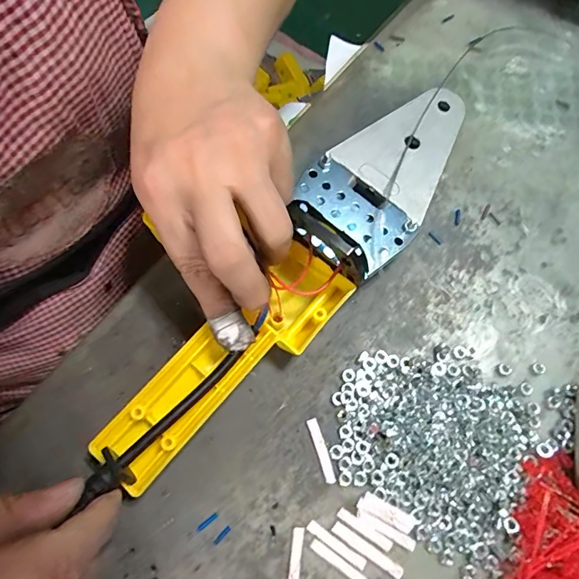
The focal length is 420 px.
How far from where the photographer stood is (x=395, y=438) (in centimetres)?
21.5

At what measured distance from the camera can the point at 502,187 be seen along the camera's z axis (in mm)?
269

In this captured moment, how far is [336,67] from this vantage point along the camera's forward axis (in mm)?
308

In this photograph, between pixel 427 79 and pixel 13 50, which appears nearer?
pixel 13 50

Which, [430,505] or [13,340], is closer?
[430,505]

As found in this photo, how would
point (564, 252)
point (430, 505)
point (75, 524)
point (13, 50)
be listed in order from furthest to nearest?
point (564, 252) > point (430, 505) > point (13, 50) > point (75, 524)

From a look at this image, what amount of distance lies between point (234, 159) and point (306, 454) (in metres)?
0.15

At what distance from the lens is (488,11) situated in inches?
12.54

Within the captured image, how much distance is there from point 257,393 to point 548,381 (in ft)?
0.53

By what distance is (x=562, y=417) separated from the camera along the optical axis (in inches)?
8.93

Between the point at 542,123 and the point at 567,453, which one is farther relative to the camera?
the point at 542,123

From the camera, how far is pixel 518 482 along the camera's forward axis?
21.0cm

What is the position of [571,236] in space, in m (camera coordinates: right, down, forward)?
(0.177, -0.033, 0.263)

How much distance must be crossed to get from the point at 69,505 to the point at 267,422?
0.312 feet

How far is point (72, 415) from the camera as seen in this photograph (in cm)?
22.3

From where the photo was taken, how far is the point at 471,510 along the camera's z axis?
20.7 centimetres

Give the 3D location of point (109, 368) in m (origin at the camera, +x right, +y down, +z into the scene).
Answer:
(-0.099, 0.043, 0.229)

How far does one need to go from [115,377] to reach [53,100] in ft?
0.47

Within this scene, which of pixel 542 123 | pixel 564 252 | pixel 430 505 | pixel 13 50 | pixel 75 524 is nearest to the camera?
pixel 75 524

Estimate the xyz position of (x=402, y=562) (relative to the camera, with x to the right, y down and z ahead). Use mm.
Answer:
(55, 132, 202)

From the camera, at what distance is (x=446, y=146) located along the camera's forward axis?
249 millimetres

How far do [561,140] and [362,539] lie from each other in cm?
28.1

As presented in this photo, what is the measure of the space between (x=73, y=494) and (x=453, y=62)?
353mm
